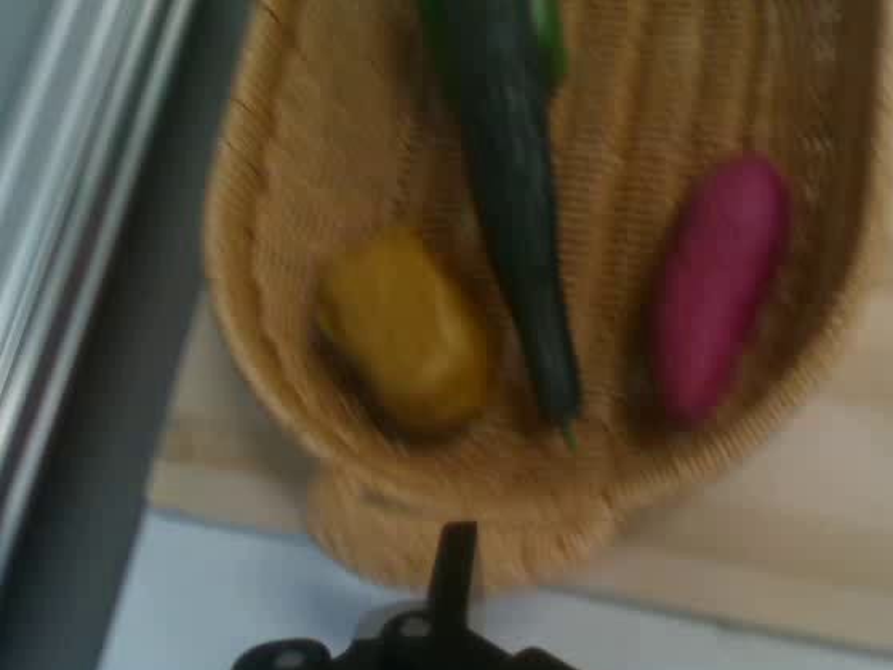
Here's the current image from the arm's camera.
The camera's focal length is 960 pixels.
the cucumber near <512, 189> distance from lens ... 36.1 centimeters.
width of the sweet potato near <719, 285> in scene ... 4.0 centimeters.
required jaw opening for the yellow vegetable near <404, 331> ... 5.4 centimeters.
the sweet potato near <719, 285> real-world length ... 10.5 centimeters.
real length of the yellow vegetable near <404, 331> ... 8.4 centimeters.
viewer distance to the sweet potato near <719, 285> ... 36.1 centimeters.
